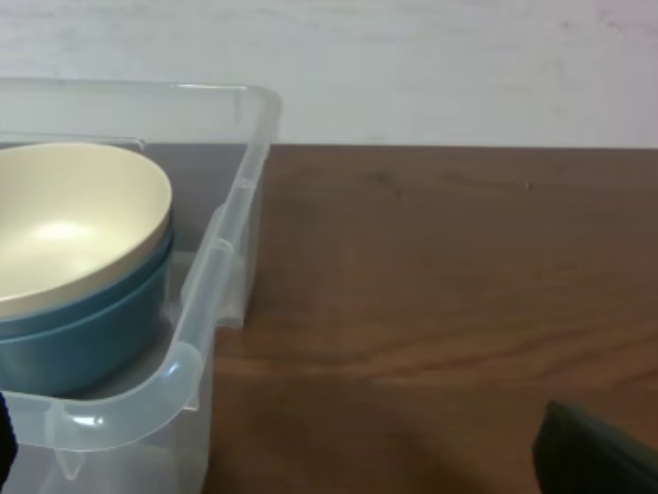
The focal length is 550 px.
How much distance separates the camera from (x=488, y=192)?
54.0cm

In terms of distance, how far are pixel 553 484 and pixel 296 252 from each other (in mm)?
356

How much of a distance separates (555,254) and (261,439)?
0.28m

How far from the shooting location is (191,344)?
155 mm

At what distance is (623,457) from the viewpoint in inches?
3.06

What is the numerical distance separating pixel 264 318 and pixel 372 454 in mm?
122

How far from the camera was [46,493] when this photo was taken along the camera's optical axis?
0.560ft

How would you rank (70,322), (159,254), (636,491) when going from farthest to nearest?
(159,254) → (70,322) → (636,491)

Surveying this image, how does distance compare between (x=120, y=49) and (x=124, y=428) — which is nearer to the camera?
(x=124, y=428)

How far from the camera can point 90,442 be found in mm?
130

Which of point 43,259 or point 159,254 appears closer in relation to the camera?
point 159,254

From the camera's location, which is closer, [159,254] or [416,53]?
[159,254]

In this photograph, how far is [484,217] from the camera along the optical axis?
1.641ft

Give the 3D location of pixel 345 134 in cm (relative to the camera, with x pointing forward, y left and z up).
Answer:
(60.2, -1.7, 12.2)

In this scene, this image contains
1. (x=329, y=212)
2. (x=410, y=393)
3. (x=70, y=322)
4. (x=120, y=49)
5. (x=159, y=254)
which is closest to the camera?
(x=70, y=322)

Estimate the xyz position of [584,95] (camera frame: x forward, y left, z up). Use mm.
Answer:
(593, -260, 156)

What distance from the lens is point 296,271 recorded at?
42.1cm

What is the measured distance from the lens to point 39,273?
34.1 cm

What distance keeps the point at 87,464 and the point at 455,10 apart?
1.690ft

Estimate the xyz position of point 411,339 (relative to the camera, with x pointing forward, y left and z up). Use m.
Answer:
(0.366, -0.052, -0.060)

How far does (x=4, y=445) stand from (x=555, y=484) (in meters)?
0.09

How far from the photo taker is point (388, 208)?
0.51m

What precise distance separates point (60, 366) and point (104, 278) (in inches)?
1.98
